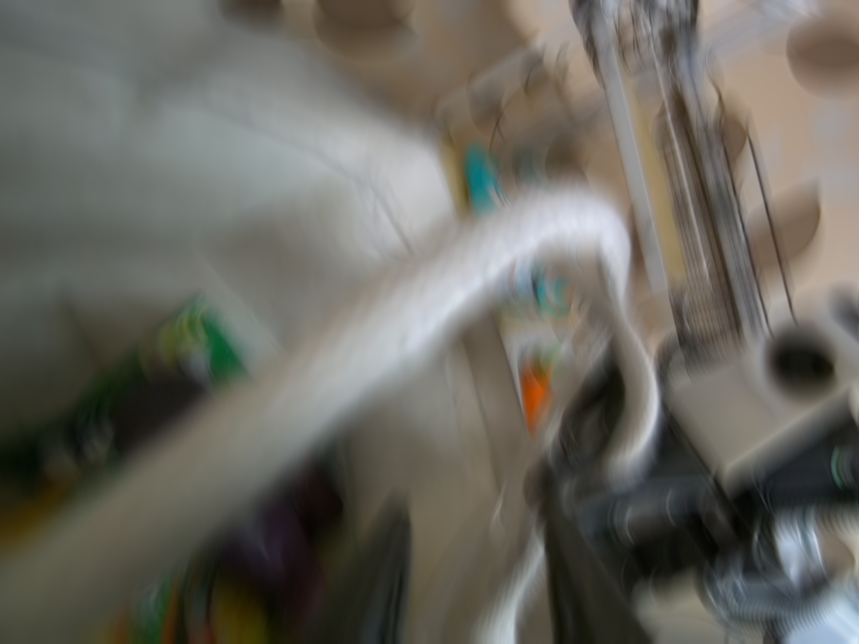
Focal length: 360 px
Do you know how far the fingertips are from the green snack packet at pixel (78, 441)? It measures 0.259 meters.
